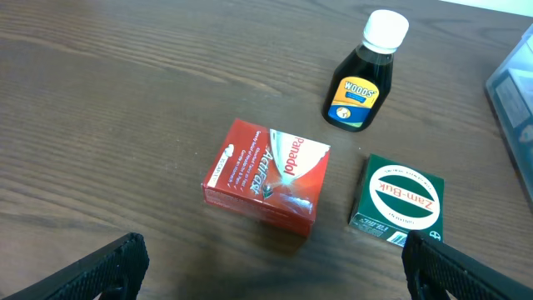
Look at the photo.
Which way should the camera turn, left or right, for the bottle @ 360,87 to still be visible after whatever is at the centre of the current view has left the frame?
Right
Is the smooth white cap @ 387,24 in the direction the gripper goes when it moves right in the camera image?
Yes
Which half of a non-mirrored copy of this photo contains the green Zam-Buk box @ 398,207, left or right?
Right
